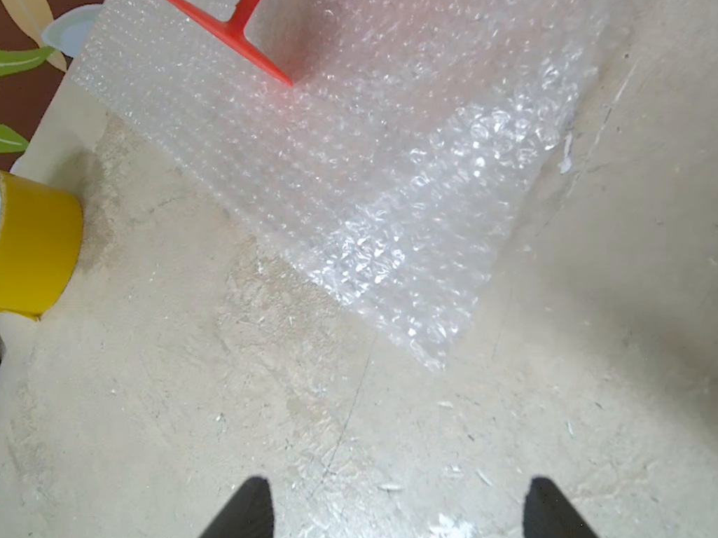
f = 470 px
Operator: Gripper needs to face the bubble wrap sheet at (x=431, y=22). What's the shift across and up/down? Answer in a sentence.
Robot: For a straight-on approach to the bubble wrap sheet, shift the end effector 1.7cm right and 7.2cm up.
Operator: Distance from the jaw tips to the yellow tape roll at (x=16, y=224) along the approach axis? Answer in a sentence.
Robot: The yellow tape roll at (x=16, y=224) lies ahead of the gripper tips, along the gripper axis, by 21.3cm.
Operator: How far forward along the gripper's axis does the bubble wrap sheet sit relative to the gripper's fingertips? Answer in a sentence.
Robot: The fingertips would draw even with the bubble wrap sheet after a forward move of 18.7cm.
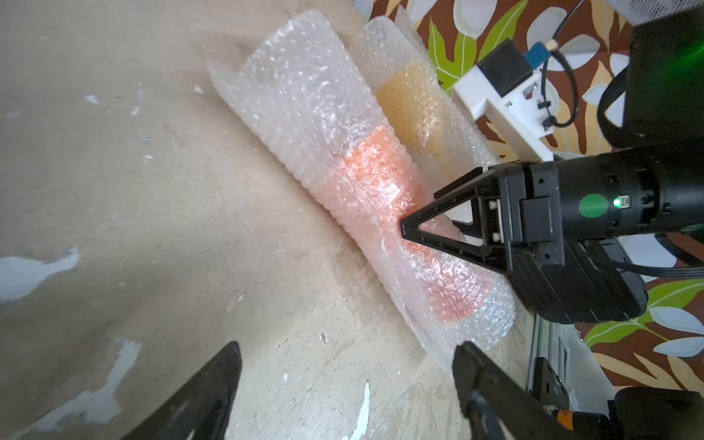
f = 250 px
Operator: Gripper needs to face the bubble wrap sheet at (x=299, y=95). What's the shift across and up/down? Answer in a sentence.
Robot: For a straight-on approach to the bubble wrap sheet at (x=299, y=95), shift the end effector 3.9cm left and 8.1cm up.
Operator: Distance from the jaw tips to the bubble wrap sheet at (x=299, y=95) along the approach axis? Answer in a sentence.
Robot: The bubble wrap sheet at (x=299, y=95) lies ahead of the gripper tips, along the gripper axis, by 14.5cm.
